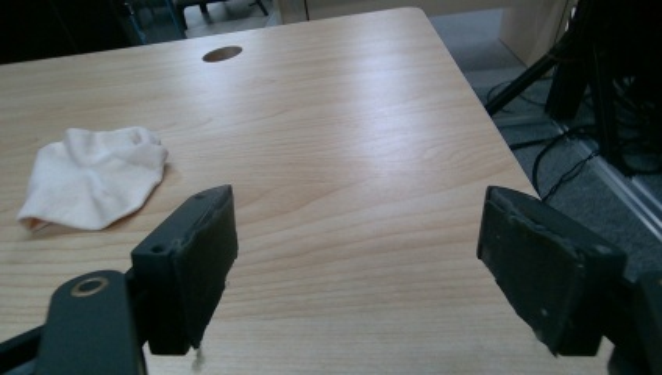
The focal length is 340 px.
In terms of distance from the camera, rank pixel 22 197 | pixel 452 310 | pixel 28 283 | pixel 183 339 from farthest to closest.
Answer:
pixel 22 197 > pixel 28 283 > pixel 452 310 > pixel 183 339

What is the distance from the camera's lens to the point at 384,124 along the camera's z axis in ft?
0.80

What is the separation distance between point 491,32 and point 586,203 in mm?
1206

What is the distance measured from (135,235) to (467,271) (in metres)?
0.18

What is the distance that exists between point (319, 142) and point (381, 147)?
45 millimetres

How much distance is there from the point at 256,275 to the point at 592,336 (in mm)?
131

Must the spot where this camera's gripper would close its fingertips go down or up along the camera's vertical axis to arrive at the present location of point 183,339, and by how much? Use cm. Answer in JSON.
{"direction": "down", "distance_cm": 2.4}

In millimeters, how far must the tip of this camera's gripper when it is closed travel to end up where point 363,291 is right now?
54

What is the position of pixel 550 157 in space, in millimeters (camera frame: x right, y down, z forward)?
(846, -116, 1296)

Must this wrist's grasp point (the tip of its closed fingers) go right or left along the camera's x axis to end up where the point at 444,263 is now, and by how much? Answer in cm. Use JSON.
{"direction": "right", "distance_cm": 4.3}

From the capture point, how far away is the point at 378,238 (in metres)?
0.17

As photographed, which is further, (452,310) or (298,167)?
(298,167)

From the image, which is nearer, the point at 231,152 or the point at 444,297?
the point at 444,297

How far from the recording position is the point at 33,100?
39.5 cm

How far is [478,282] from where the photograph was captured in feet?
0.47

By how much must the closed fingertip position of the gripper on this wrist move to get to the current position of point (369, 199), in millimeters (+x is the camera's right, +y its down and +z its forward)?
(13, 0, 78)

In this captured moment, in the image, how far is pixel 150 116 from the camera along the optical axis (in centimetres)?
31.4

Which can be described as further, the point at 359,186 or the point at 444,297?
the point at 359,186

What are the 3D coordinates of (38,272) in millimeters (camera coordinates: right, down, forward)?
(-161, 47, 186)

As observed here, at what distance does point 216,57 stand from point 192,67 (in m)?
0.03

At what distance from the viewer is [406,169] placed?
205 millimetres

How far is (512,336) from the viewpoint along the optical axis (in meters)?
0.13

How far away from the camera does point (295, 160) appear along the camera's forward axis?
22.8 cm

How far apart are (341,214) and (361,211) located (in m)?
0.01

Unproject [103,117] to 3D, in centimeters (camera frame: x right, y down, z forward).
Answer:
(-22.1, -6.7, 32.8)

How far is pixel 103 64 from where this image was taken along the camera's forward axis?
459mm

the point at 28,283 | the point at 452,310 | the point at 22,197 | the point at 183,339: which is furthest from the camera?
the point at 22,197
